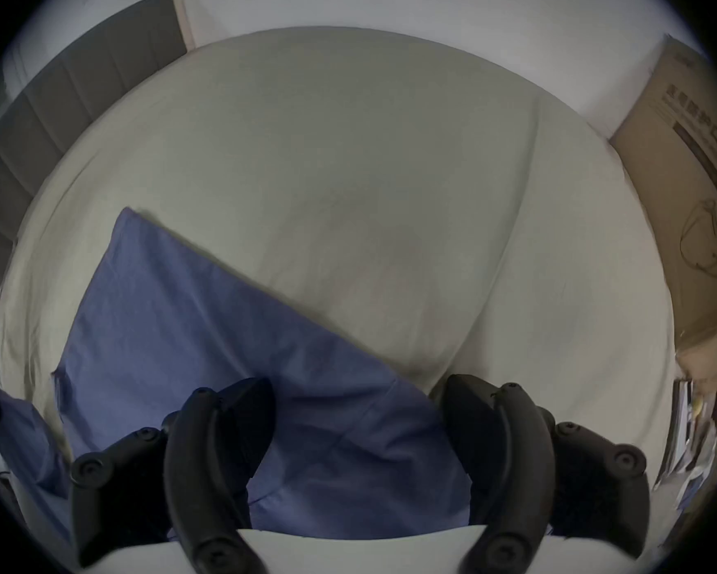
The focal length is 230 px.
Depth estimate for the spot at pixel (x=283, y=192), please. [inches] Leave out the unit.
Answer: 4.3
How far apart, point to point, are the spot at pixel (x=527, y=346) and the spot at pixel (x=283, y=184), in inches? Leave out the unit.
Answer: 5.6
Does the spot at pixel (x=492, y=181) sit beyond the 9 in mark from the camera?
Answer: no
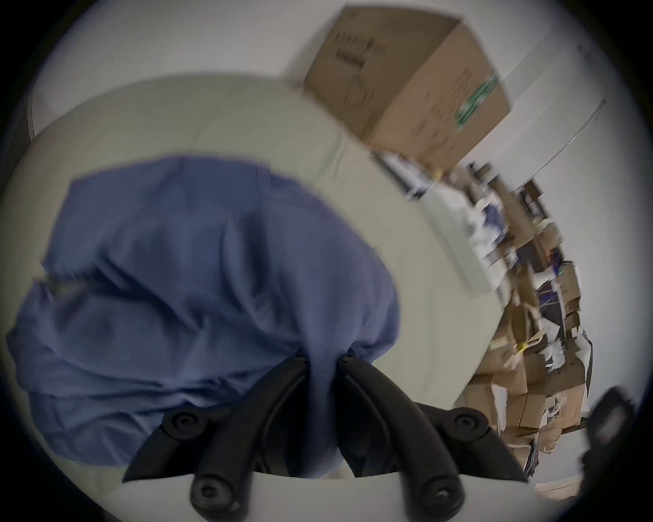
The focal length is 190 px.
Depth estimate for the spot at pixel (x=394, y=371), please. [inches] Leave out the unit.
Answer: 7.5
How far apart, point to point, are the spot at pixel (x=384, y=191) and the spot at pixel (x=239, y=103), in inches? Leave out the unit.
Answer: 16.1
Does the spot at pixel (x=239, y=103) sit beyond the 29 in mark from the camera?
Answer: no
